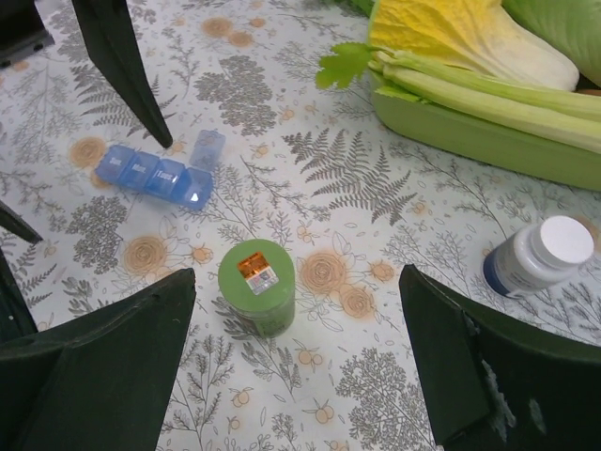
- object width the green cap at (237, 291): 4.8 centimeters
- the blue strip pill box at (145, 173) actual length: 11.6 centimeters
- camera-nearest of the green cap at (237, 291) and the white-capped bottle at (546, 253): the green cap
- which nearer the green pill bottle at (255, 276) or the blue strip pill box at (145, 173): the green pill bottle
